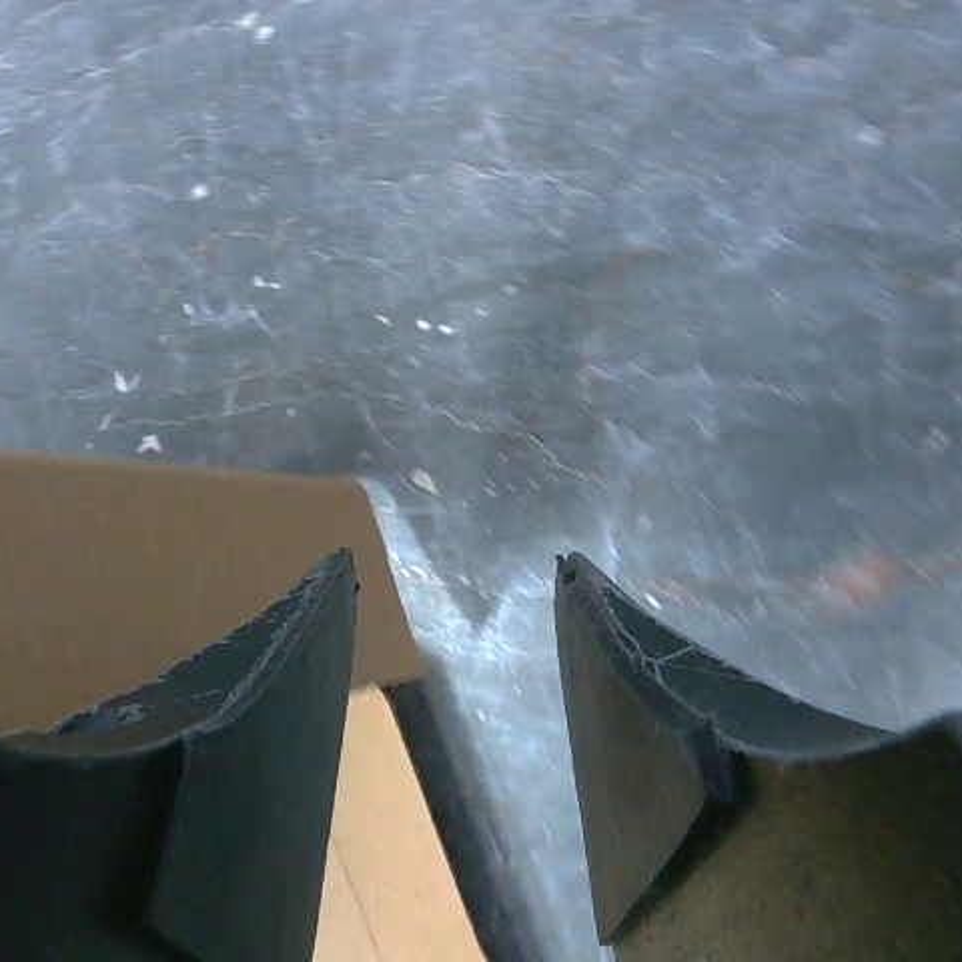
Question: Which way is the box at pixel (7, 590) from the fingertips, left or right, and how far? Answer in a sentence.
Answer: The sideways correction needed to align the end effector with the box is 78 millimetres left.

